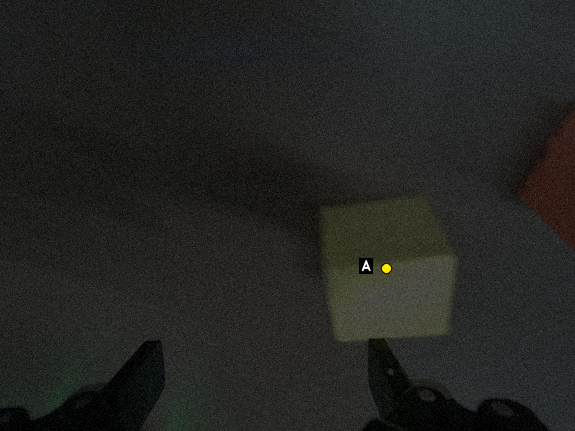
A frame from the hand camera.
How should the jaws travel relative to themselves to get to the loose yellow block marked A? right by 0.058 m / up by 0.034 m / forward by 0.010 m
